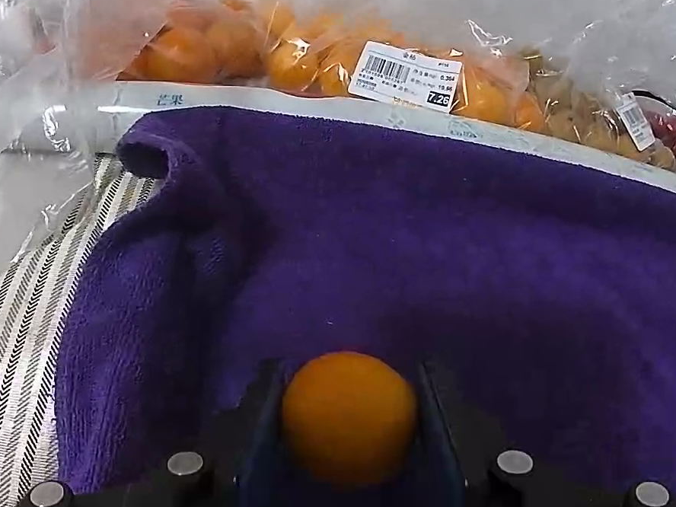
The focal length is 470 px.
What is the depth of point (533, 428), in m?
0.14
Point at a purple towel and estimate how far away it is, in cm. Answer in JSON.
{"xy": [607, 312], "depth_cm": 18.2}
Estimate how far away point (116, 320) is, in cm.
10.8
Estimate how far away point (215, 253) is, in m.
0.15
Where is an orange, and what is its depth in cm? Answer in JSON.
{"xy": [349, 416], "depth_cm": 10.3}
